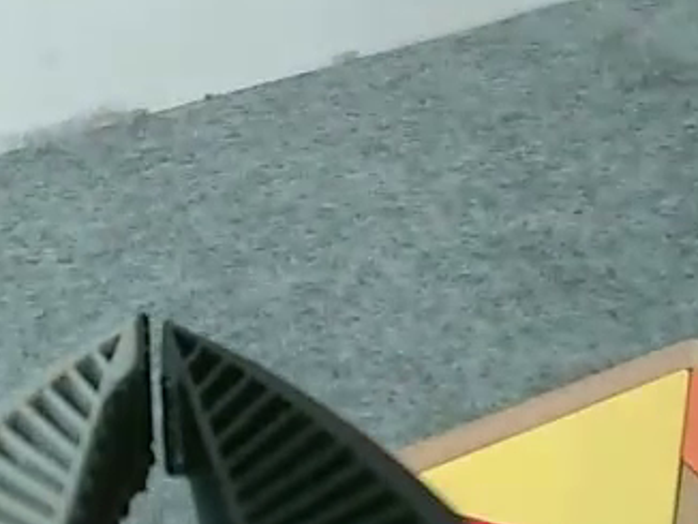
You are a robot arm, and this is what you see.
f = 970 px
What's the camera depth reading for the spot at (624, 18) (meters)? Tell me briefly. Somewhere near 0.494 metres.
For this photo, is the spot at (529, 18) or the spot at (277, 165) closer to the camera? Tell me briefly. The spot at (277, 165), by the look of it.
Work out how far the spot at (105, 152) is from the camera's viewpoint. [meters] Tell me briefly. Close to 0.426 metres.
